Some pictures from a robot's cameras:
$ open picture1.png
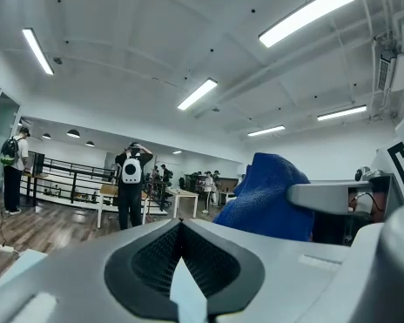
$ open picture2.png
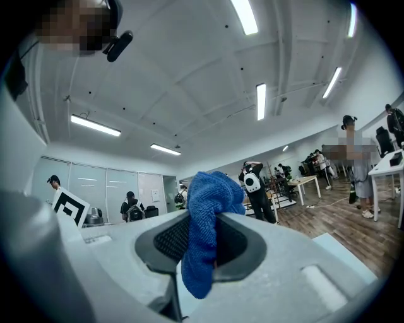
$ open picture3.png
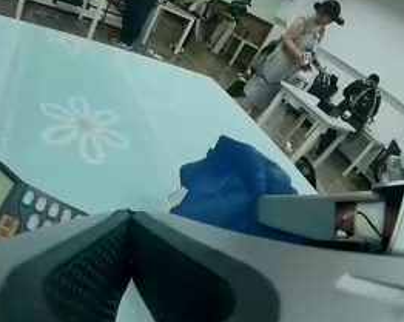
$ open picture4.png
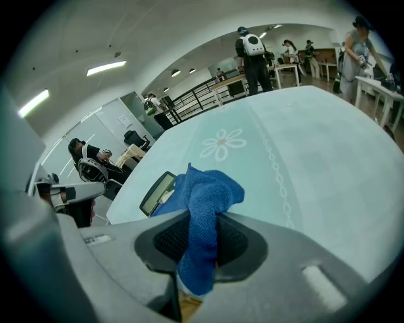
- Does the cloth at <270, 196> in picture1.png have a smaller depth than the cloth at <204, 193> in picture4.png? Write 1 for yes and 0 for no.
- 0
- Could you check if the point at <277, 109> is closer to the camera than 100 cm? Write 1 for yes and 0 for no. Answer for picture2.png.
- 0
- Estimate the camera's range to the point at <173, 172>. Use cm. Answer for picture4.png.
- about 31 cm
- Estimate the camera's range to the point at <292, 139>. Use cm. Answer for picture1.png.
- about 432 cm
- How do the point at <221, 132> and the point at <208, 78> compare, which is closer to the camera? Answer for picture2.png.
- the point at <208, 78>
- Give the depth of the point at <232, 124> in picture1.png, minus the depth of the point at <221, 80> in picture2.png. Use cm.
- 290 cm
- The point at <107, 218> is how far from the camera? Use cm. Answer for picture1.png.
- about 232 cm
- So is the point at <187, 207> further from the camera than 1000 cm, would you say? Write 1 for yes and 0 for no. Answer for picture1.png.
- 0
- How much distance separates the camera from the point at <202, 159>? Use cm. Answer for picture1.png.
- about 645 cm
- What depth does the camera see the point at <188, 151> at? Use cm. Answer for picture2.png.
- about 459 cm
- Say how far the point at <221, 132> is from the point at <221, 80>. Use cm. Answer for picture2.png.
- about 215 cm
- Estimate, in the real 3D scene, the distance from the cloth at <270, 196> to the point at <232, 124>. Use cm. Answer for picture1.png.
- about 492 cm
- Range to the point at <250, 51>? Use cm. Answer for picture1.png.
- about 191 cm
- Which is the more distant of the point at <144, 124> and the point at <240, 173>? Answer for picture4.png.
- the point at <144, 124>
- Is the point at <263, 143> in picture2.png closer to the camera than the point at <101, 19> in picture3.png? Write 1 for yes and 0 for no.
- 0
